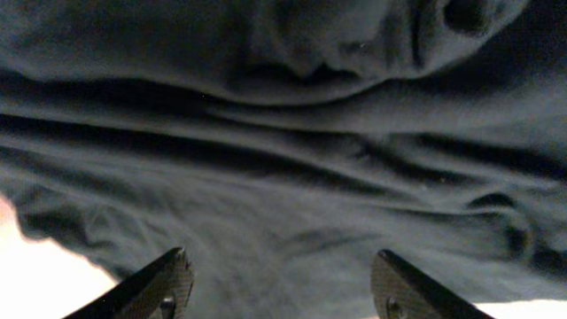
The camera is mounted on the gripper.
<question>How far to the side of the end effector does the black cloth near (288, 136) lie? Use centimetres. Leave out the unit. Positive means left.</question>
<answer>-0.3</answer>
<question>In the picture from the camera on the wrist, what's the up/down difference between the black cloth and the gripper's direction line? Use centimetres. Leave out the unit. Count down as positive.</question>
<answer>-2.4</answer>
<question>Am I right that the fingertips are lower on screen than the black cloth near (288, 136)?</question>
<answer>yes</answer>
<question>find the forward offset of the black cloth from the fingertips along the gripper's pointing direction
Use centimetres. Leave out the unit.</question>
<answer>5.7</answer>
